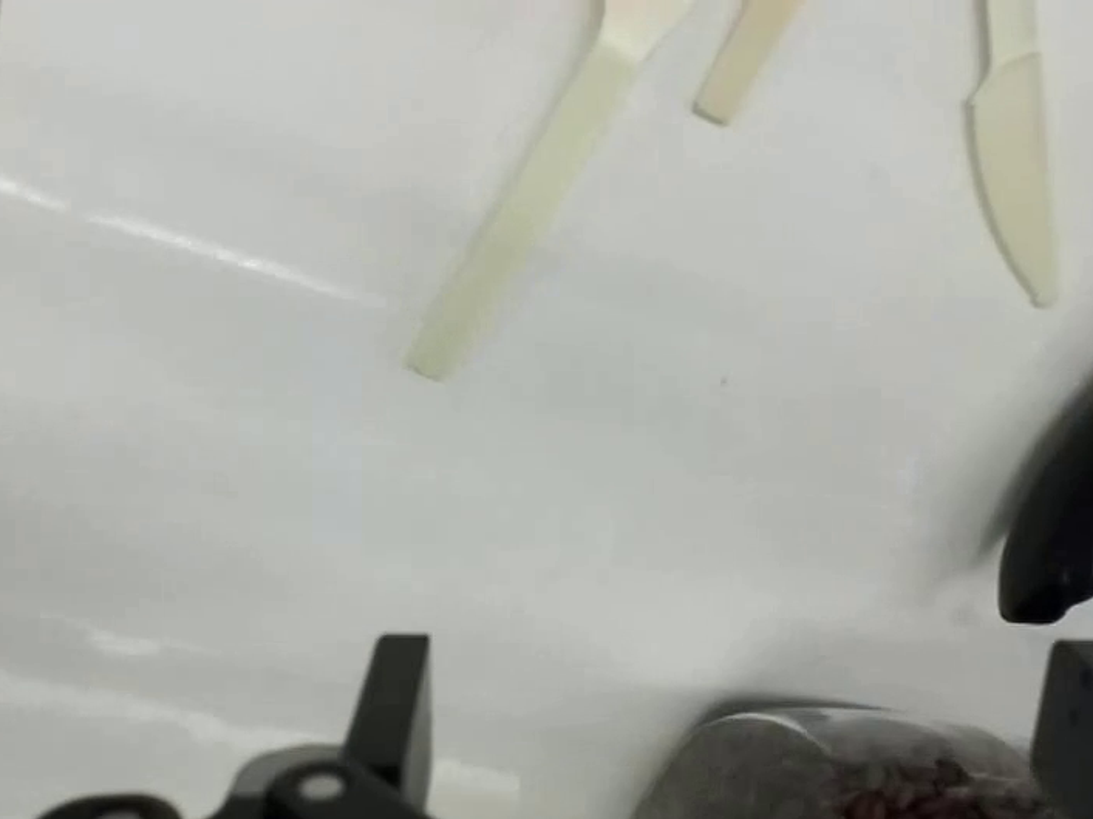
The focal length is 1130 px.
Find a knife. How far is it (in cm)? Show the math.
Location: (1016, 180)
Edges: (970, 157), (1049, 150)
Apparent size = sqrt((1049 - 970)**2 + (157 - 150)**2) = 79 px
Physical size ~ 1.9 cm
Depth = focal length * physical size / apparent size = 1130 * 1.9 / 79 = 27.2 cm
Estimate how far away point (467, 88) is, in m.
0.253
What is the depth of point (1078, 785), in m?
0.150
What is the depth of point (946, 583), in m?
0.346
